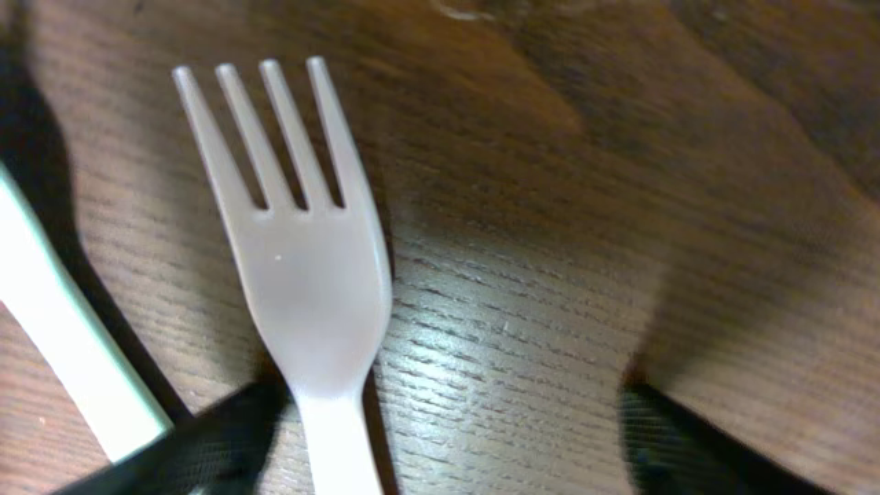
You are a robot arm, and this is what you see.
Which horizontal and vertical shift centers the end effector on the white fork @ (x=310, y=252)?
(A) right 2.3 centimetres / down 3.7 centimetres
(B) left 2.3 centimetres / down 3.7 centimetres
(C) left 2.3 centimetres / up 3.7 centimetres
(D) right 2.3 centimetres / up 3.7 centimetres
(C) left 2.3 centimetres / up 3.7 centimetres
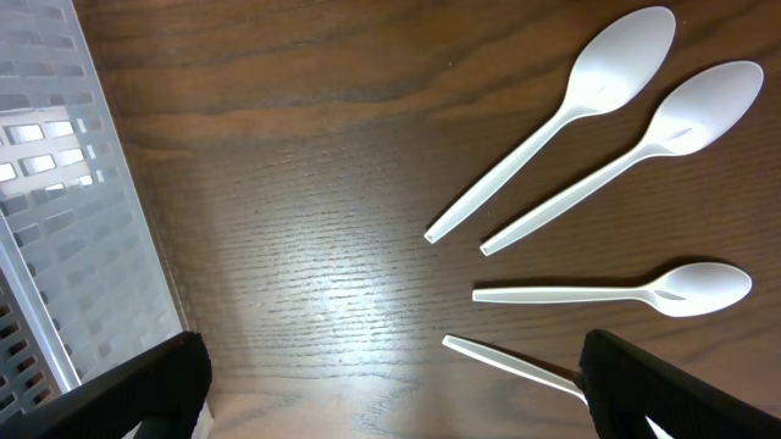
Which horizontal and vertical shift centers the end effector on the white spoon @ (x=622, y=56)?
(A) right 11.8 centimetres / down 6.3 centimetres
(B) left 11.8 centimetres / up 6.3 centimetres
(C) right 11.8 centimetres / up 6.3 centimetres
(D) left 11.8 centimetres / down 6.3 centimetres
(C) right 11.8 centimetres / up 6.3 centimetres
